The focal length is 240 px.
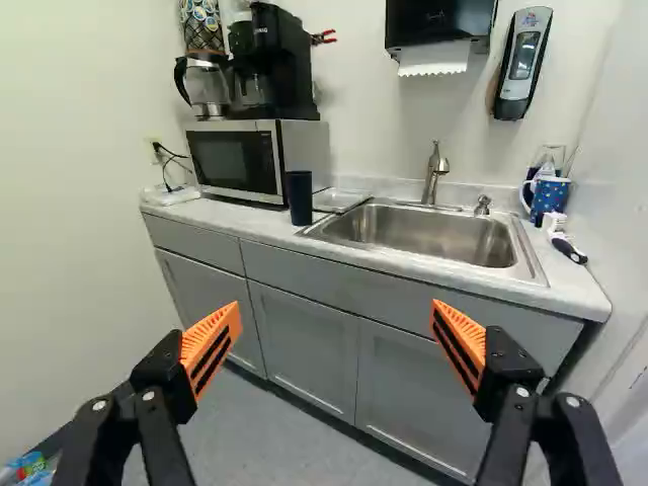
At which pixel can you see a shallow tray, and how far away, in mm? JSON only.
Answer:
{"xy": [341, 198], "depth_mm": 1016}

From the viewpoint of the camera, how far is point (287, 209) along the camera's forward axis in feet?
2.966

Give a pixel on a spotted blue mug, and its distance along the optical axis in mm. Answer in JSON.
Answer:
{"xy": [549, 195], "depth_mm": 695}

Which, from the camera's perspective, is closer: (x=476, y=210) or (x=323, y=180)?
(x=476, y=210)

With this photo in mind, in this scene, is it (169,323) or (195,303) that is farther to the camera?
(169,323)

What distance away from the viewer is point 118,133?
0.863 metres

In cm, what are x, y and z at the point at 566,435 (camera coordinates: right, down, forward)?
(9.1, 7.1, 9.1)

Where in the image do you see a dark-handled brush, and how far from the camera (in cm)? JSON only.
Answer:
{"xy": [569, 252], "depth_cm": 54.8}

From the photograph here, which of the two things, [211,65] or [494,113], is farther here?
[211,65]

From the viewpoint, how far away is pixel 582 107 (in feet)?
2.243

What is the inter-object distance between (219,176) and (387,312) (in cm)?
81.5

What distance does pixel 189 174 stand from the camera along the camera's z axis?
104.9 cm

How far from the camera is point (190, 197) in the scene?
998mm

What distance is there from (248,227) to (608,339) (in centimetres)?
84.5

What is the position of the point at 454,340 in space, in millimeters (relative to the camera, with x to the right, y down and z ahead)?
(72, 51, 144)

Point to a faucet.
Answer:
(434, 175)

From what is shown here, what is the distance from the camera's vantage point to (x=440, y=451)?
699 millimetres

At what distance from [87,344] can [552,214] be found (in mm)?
1676

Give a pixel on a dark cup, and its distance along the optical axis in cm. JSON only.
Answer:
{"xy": [301, 197], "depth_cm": 70.6}

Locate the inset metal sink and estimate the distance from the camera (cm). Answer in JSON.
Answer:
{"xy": [405, 231], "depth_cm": 94.1}

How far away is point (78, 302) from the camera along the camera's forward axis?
86.7 cm

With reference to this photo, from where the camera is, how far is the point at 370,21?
0.849m

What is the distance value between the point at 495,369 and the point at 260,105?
1.011 m
